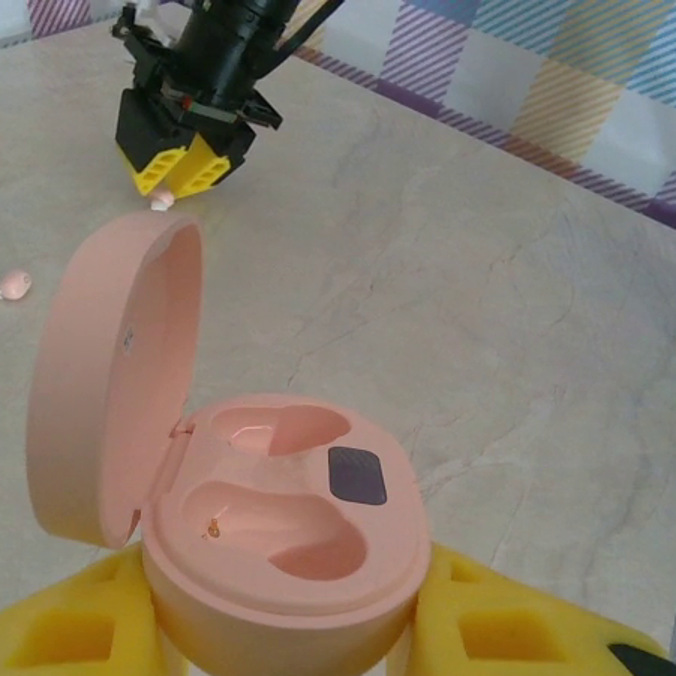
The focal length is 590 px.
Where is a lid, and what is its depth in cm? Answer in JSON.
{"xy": [111, 373], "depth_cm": 5.9}
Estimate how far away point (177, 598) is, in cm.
6.7
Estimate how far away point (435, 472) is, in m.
0.34
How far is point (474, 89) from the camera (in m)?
0.69
